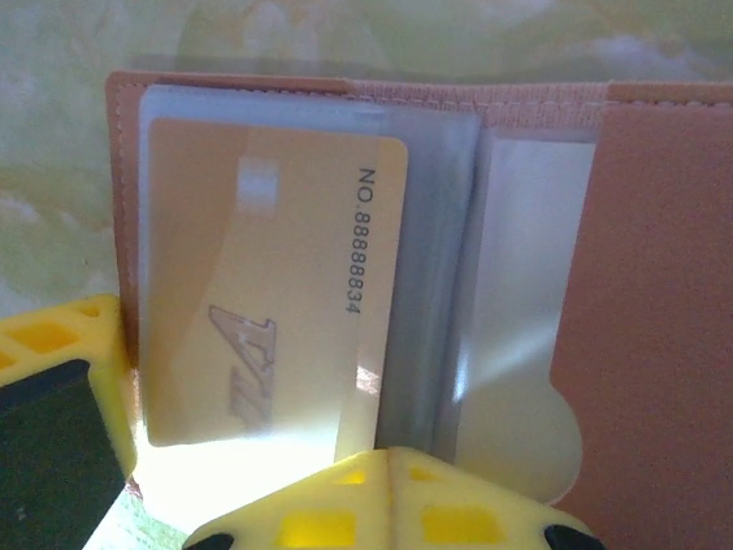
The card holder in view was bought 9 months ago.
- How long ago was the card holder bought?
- The card holder was bought 9 months ago.
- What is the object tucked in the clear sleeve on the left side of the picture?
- A gold-coloured plastic card
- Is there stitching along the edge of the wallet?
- Yes, along its edge.
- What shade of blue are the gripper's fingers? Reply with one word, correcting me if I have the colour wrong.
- Yellow
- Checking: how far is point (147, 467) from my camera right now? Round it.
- I'd estimate 12cm.
